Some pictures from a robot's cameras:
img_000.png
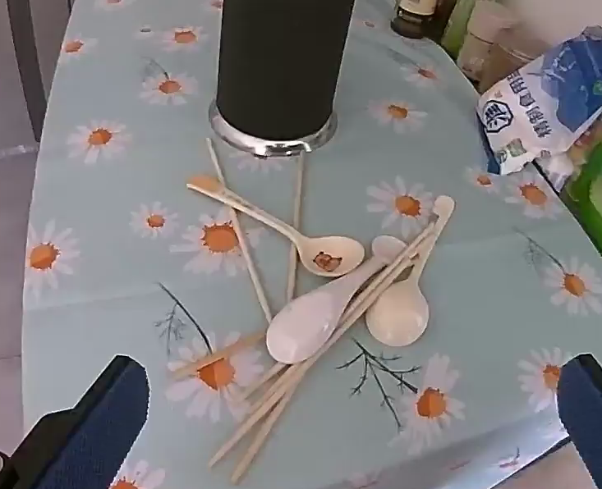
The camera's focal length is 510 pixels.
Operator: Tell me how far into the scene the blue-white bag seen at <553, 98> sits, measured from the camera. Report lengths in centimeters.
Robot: Along the camera's viewing axis, the blue-white bag seen at <553, 98> is 44.1 cm out.
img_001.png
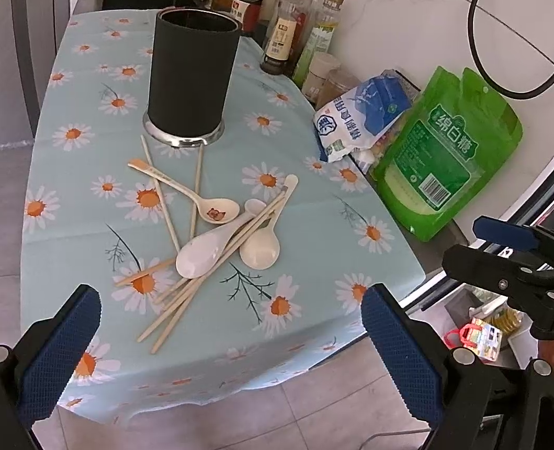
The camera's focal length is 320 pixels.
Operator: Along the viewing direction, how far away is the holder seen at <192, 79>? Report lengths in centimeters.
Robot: The distance from the camera to the holder seen at <192, 79> is 34.3 cm.
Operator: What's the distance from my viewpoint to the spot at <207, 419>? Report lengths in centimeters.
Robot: Relative to the camera, the spot at <207, 419> sits at a depth of 96.1 cm.
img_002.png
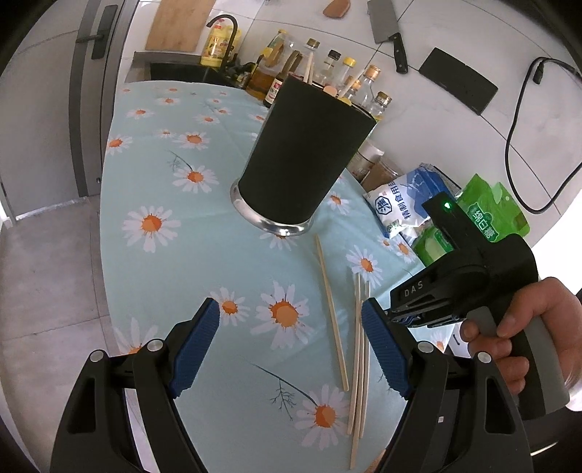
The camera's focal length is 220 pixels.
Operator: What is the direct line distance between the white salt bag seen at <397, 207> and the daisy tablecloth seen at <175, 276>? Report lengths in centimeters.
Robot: The vector from the white salt bag seen at <397, 207> to the daisy tablecloth seen at <175, 276> has a length of 39.4 cm.
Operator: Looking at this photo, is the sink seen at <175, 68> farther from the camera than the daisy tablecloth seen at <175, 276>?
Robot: yes
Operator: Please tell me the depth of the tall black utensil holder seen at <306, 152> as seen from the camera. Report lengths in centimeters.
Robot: The tall black utensil holder seen at <306, 152> has a depth from the camera of 20.0 cm.
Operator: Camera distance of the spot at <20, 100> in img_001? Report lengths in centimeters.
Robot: Along the camera's viewing axis, the spot at <20, 100> in img_001 is 111.5 cm out.
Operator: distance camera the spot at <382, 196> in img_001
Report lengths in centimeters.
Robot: Along the camera's viewing axis, the spot at <382, 196> in img_001 is 47.8 cm out.
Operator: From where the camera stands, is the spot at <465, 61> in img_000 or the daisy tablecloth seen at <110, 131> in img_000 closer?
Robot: When the spot at <465, 61> in img_000 and the daisy tablecloth seen at <110, 131> in img_000 are compared by distance to the camera, the closer is the daisy tablecloth seen at <110, 131> in img_000.
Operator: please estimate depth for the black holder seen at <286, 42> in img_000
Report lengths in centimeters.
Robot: The black holder seen at <286, 42> in img_000 lies at roughly 36.1 cm from the camera.
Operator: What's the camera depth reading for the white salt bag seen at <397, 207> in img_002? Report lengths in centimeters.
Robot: The white salt bag seen at <397, 207> in img_002 sits 40.3 cm from the camera.
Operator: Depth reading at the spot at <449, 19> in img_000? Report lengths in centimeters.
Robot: The distance from the camera to the spot at <449, 19> in img_000 comes out to 58.3 cm.
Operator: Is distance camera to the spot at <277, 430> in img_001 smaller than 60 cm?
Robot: no
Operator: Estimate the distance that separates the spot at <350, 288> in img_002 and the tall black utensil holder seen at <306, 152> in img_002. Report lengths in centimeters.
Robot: The distance from the spot at <350, 288> in img_002 to the tall black utensil holder seen at <306, 152> in img_002 is 16.6 cm.
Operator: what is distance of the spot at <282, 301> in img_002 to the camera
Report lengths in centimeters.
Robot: The estimated depth of the spot at <282, 301> in img_002 from the camera is 21.3 cm.
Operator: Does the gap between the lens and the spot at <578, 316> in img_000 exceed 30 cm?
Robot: yes
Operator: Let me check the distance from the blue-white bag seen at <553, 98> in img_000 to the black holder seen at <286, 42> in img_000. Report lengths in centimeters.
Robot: A straight line from the blue-white bag seen at <553, 98> in img_000 to the black holder seen at <286, 42> in img_000 would be 27.3 cm long.
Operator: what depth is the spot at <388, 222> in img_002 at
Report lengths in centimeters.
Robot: Along the camera's viewing axis, the spot at <388, 222> in img_002 is 39.4 cm out.
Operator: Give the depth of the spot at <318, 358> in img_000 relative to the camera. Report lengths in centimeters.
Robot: The range from the camera to the spot at <318, 358> in img_000 is 31.4 cm.
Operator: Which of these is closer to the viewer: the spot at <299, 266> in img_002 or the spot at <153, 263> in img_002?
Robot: Out of the spot at <299, 266> in img_002 and the spot at <153, 263> in img_002, closest to the camera is the spot at <153, 263> in img_002.
